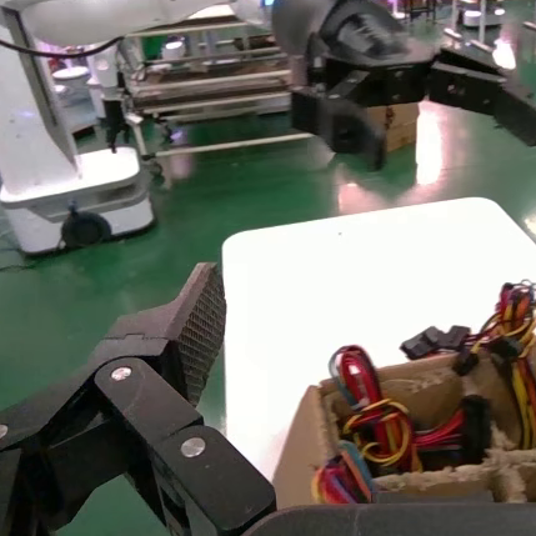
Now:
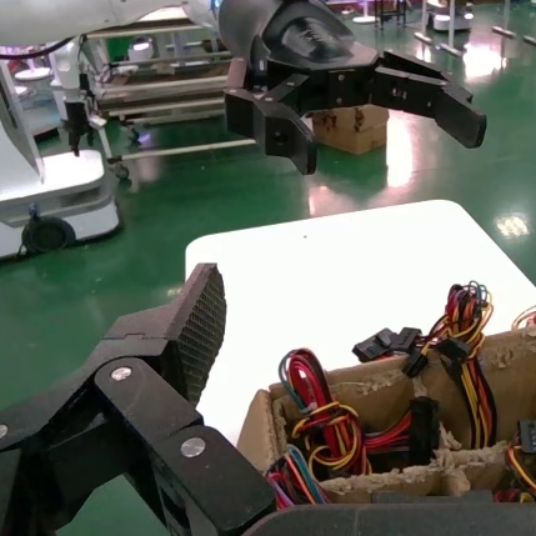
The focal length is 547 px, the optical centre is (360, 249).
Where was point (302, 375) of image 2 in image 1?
[354, 371]
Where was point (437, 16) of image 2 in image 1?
[468, 12]
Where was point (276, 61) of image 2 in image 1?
[335, 58]
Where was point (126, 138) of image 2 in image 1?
[160, 135]
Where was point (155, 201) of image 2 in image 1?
[188, 198]
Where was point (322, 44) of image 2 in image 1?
[379, 40]
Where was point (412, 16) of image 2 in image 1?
[442, 13]
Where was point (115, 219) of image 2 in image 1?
[150, 215]
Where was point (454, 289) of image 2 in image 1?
[506, 287]
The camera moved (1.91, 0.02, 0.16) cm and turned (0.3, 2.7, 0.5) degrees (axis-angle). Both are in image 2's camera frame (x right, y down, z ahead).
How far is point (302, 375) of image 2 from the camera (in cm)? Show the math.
In image 1: (354, 371)
Lens distortion: small
With the camera's turn undone = (354, 371) rotated by (-0.3, -2.7, -0.5) degrees = (329, 374)
Parallax in x = 329 - 302 = 27 px
Pixels from centre = 329 - 360 = -31 px
Depth = (focal length · move right - pixels from centre · move ahead) / parallax = (547 · 1.91 - (-31) · 0.16) / 27 = (1044.77 - (-4.96)) / 27 = 1049.73 / 27 = 38.9 cm
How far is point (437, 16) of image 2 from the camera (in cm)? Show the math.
In image 1: (468, 12)
Lens distortion: small
With the camera's turn undone = (468, 12) rotated by (-0.3, -2.7, -0.5) degrees = (439, 16)
Parallax in x = 439 - 437 = 2 px, too small to triangulate
Estimated depth ≈ 557.9 cm
